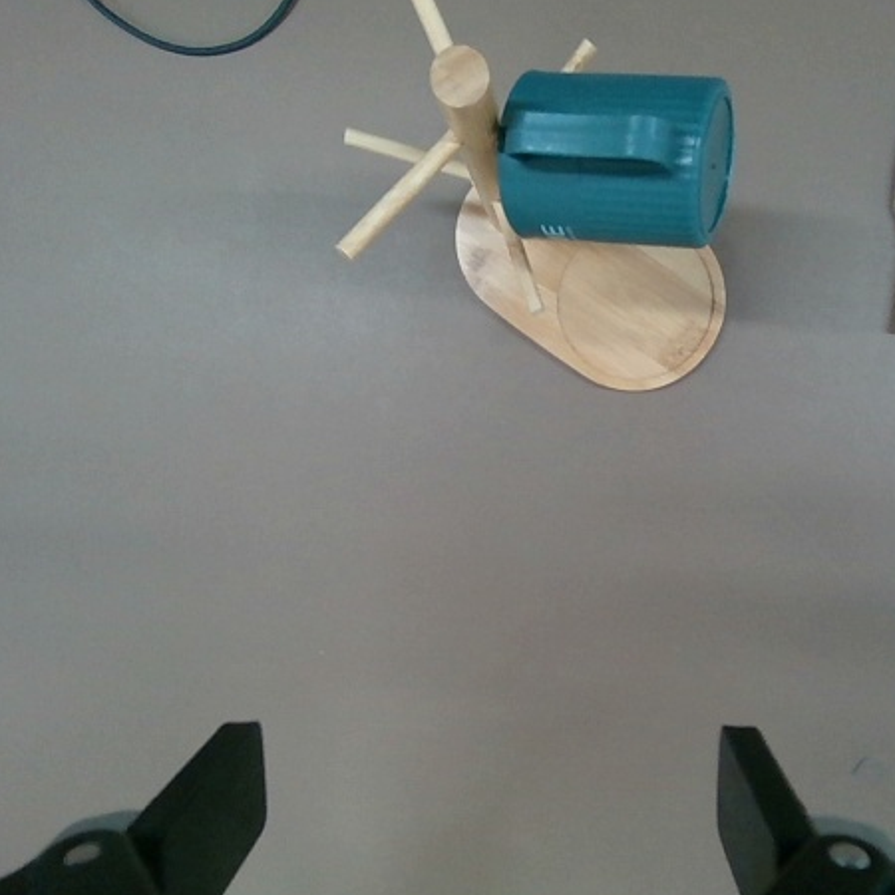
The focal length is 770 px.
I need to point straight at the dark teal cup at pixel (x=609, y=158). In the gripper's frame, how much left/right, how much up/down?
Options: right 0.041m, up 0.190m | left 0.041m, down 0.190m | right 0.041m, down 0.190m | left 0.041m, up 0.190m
right 0.041m, up 0.190m
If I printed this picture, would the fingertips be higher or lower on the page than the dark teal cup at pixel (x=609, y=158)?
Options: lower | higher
lower
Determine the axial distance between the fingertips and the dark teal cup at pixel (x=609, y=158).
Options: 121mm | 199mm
199mm
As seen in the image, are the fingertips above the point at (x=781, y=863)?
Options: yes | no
yes
